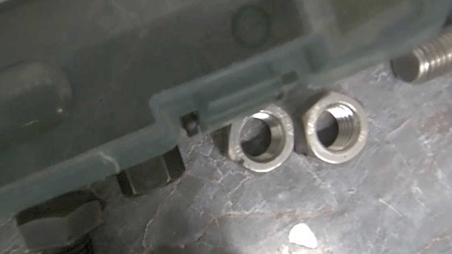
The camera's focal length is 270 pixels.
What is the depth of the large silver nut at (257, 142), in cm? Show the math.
Actual size ≈ 2.6 cm
Edge pixels: (228, 156), (293, 126)
Apparent size = sqrt((293 - 228)^2 + (156 - 126)^2) = 72 px
Distance from the camera = focal length * actual size / apparent size = 270 * 2.6 / 72 = 9.8 cm
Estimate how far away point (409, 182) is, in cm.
11.4
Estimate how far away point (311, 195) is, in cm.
11.1
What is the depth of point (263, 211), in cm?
11.0
